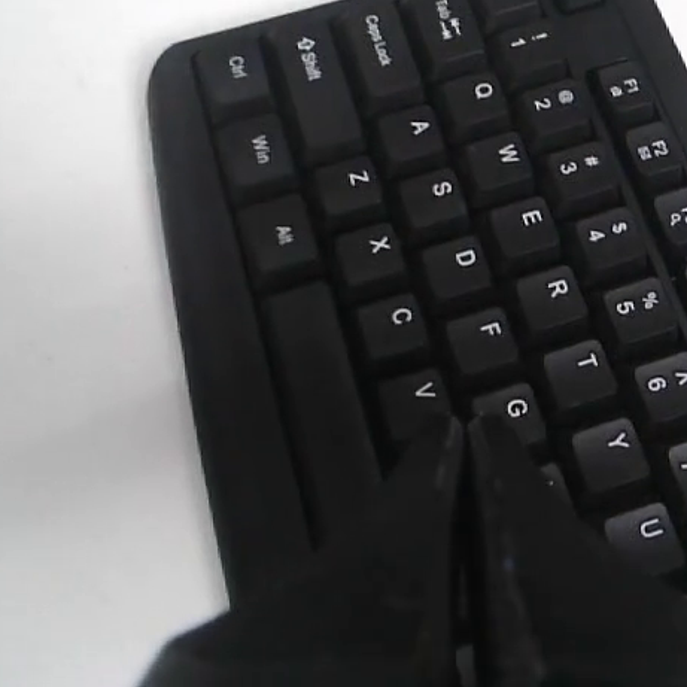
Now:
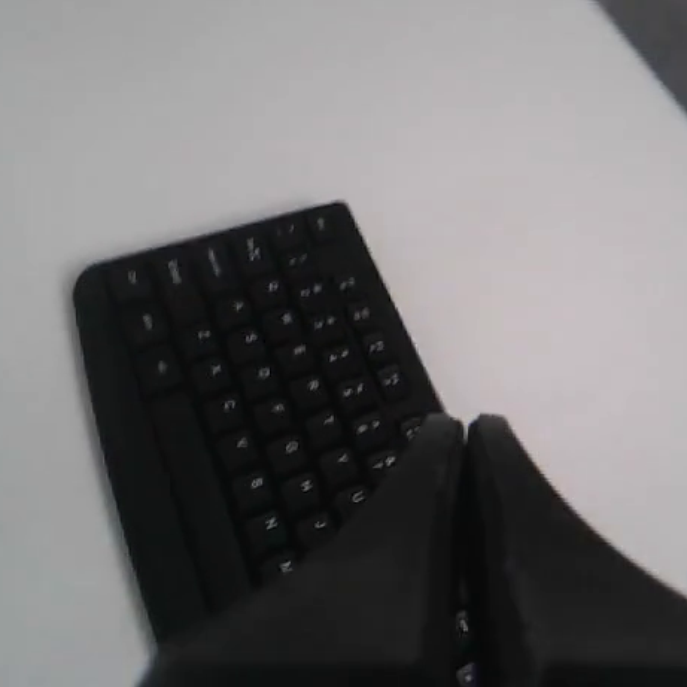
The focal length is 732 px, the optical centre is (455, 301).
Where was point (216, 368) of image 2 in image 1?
[380, 244]
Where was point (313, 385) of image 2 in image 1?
[558, 288]
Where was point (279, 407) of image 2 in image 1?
[493, 328]
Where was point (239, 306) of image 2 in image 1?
[422, 127]
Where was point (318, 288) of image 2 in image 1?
[568, 96]
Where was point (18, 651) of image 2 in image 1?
out of view
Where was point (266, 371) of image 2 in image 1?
[469, 256]
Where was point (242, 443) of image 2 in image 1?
[425, 390]
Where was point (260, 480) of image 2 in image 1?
hidden
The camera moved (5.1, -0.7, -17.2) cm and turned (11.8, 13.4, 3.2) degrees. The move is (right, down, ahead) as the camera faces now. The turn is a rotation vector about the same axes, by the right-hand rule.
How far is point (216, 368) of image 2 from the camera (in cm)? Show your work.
In image 1: (380, 244)
Lens distortion: small
With the camera's turn undone = (380, 244) rotated by (-11.8, -13.4, -3.2) degrees = (199, 407)
Shift in y = 407 − 368 = 39 px
Pixels from centre = 407 − 301 = 106 px
Depth = (focal length × move down − pixels from centre × move ahead) / shift = (732 × (-0.7) − 106 × (-17.2)) / 39 = (-512.4 − (-1823.2)) / 39 = 1310.8 / 39 = 33.6 cm
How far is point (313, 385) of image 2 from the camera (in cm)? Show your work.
In image 1: (558, 288)
Lens distortion: small
With the camera's turn undone = (558, 288) rotated by (-11.8, -13.4, -3.2) degrees = (389, 440)
Shift in x = 389 − 313 = 76 px
Pixels from centre = 389 − 455 = -66 px
Depth = (focal length × move right − pixels from centre × move ahead) / shift = (732 × 5.1 − (-66) × (-17.2)) / 76 = (3733.2 − 1135.2) / 76 = 2598 / 76 = 34.2 cm
